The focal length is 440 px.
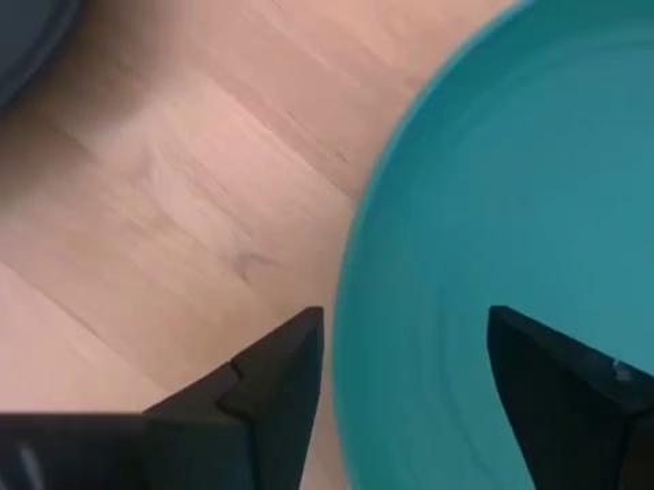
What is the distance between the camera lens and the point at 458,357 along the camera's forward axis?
15.6 cm

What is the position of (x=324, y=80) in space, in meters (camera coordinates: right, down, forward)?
(0.000, -0.059, 0.160)

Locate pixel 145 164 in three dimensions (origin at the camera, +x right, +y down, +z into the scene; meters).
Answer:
(-0.062, -0.028, 0.157)

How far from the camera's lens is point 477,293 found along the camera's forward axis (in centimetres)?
15.7

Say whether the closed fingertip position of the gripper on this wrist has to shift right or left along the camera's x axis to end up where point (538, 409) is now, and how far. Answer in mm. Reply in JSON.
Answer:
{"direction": "right", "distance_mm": 20}

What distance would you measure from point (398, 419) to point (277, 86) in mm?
127

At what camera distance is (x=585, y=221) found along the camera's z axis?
0.519 feet

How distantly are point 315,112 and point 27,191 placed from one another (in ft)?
0.331

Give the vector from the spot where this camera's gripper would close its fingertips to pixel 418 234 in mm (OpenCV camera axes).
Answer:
(14, -23, 48)

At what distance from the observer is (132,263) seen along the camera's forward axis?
6.14 inches

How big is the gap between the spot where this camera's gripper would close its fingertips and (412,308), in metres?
0.049

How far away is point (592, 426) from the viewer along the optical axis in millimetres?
62

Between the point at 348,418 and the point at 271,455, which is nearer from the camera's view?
the point at 271,455

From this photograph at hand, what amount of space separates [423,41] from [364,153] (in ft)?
0.158

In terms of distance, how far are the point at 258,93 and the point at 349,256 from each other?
0.067 m

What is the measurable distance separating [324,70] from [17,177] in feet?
0.364

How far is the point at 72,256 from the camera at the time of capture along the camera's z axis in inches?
6.11

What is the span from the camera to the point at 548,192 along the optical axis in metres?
0.158

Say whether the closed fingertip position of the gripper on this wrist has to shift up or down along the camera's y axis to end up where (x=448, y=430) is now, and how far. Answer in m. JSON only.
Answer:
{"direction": "down", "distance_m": 0.048}

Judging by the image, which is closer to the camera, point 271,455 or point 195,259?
point 271,455

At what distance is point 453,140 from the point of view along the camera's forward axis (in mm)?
157

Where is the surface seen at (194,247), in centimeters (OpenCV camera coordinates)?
(-4.6, 0.1, 15.7)

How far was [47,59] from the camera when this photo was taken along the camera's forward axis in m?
0.150

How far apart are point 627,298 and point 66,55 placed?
221mm

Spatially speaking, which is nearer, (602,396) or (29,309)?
(602,396)
